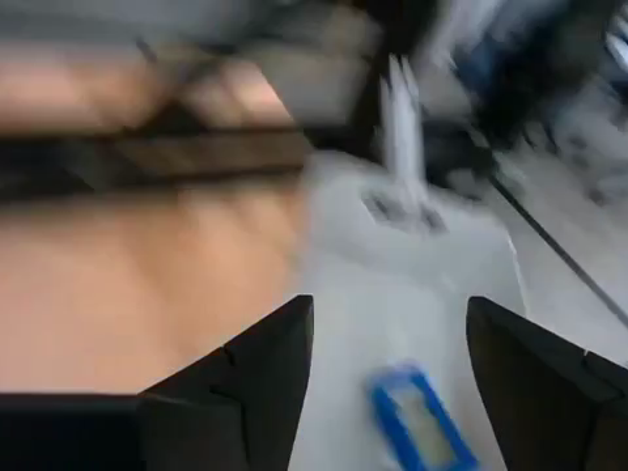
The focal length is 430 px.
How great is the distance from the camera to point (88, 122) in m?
0.342

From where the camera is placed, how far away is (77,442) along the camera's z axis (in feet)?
0.124

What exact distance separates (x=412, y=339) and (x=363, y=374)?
0.165 ft

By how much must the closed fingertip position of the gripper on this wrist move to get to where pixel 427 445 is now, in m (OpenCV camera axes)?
(0.046, 0.102, 0.130)

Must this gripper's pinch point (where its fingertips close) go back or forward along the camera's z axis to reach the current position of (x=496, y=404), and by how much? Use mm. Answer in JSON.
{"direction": "back", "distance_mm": 24}

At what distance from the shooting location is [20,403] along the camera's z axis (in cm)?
3.7

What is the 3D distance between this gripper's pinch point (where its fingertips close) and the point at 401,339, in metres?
0.197

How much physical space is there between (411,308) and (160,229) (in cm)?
19.0

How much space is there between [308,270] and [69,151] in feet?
0.606

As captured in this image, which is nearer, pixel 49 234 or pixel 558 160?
pixel 49 234

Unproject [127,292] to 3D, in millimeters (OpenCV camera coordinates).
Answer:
(-112, 35, 265)

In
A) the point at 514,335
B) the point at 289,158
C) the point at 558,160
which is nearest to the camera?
the point at 514,335

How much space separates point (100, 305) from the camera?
0.254 m

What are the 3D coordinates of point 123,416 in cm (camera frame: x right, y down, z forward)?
(-1.6, 1.5, 3.7)

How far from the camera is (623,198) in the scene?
237.2 cm

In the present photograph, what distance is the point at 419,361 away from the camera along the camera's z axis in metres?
0.284

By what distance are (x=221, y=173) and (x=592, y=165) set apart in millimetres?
2845

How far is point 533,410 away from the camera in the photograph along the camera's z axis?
0.232 ft

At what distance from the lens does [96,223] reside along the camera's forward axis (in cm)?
29.2

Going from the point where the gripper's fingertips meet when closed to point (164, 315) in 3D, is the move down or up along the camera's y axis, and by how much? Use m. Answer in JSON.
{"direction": "down", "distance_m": 0.028}

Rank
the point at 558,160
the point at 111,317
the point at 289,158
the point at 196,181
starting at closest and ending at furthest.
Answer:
the point at 111,317 < the point at 196,181 < the point at 289,158 < the point at 558,160

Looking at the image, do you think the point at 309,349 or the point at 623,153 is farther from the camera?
the point at 623,153

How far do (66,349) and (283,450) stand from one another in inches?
7.80

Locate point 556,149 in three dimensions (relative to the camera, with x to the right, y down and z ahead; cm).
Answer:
(155.9, -55.0, 258.7)

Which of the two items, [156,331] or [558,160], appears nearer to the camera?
[156,331]

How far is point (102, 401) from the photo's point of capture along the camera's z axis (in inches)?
1.44

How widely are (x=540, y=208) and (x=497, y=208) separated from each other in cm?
28.3
